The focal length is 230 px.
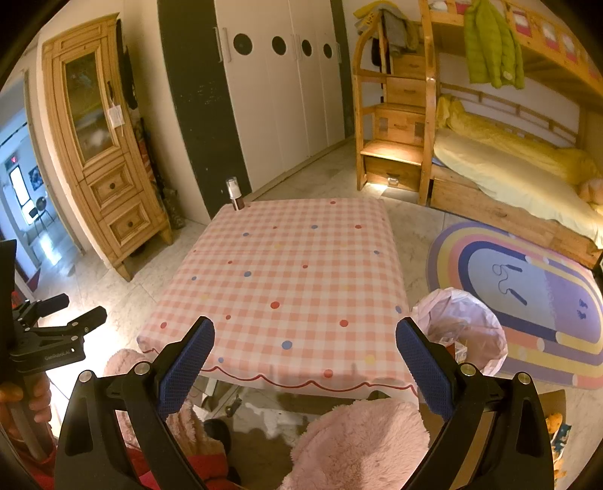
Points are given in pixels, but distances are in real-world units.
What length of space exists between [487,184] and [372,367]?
1.26 meters

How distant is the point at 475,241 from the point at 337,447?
1.25 m

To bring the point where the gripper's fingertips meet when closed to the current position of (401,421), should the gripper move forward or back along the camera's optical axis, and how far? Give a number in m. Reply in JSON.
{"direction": "forward", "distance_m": 0.058}

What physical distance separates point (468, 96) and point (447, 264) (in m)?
2.06

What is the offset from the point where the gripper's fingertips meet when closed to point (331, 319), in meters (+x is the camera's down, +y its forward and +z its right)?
(0.057, 0.209, 0.038)

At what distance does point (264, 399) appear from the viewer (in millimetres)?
620

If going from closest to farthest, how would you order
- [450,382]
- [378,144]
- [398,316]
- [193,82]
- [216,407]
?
[450,382] < [398,316] < [216,407] < [193,82] < [378,144]

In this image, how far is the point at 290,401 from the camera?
613 millimetres

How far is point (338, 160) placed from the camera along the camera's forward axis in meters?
2.05

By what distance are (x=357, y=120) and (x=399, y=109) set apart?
1.420 feet

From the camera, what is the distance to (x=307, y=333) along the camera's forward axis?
325 mm

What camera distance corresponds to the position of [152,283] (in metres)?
1.08

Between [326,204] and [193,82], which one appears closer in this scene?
[326,204]

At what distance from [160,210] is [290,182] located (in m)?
0.99

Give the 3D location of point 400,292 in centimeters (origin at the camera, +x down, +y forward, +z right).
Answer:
(6.3, 38.3, 16.9)

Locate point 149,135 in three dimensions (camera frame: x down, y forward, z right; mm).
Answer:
(-792, 1112, -1010)

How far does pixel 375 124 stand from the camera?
1.47 metres

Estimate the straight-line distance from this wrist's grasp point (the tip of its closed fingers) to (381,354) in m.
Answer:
0.21

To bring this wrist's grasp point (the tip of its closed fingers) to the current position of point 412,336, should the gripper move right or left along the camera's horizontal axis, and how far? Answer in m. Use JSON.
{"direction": "right", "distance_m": 0.047}

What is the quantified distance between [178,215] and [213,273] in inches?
49.58

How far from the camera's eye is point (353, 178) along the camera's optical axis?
169.9 centimetres

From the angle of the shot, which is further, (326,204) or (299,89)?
(299,89)

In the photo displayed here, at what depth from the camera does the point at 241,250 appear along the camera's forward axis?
49.1 centimetres

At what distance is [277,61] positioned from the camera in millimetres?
1227

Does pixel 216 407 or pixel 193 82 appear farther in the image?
pixel 193 82

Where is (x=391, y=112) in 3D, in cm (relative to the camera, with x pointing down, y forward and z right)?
(-102.5, 133.7, 61.1)

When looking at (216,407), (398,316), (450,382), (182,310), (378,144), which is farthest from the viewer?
(378,144)
